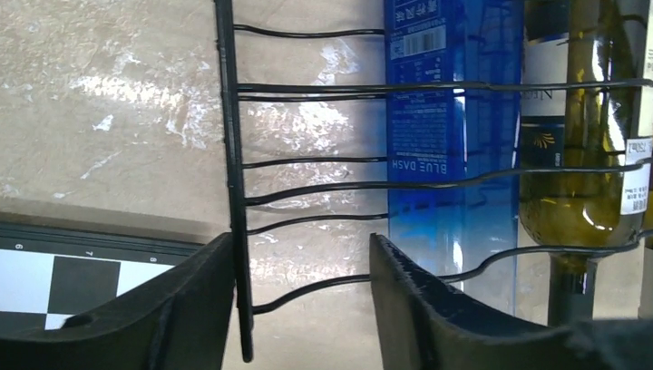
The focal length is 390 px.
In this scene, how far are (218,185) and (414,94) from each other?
136 mm

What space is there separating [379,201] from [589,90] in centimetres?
14.6

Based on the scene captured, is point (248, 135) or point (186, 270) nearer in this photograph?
point (186, 270)

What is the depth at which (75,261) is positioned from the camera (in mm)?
224

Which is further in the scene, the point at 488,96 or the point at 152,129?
the point at 152,129

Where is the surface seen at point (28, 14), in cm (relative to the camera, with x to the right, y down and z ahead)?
(-16.9, -9.6, 21.5)

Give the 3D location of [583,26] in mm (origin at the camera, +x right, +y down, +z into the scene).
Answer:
(147, -90, 219)

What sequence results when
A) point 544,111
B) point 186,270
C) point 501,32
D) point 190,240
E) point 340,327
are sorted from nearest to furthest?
point 186,270, point 501,32, point 544,111, point 190,240, point 340,327

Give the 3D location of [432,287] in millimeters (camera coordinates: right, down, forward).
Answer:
(25, 24, 92)

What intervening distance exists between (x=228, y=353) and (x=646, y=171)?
0.298 m

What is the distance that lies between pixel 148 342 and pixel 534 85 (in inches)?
9.24

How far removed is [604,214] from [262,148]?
0.218 meters

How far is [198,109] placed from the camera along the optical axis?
0.805 feet

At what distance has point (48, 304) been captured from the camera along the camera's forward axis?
8.83 inches

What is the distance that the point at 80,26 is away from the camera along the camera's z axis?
0.222 meters

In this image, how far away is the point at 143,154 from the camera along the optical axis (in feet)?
0.795

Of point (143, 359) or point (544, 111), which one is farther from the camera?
point (544, 111)

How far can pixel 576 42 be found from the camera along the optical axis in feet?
0.724

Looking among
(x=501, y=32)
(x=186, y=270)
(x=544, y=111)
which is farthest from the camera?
(x=544, y=111)

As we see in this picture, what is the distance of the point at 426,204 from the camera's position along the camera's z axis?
230mm

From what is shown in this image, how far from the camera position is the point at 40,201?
23.3 cm

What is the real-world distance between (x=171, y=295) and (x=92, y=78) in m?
0.197

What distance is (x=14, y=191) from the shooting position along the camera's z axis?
8.99 inches
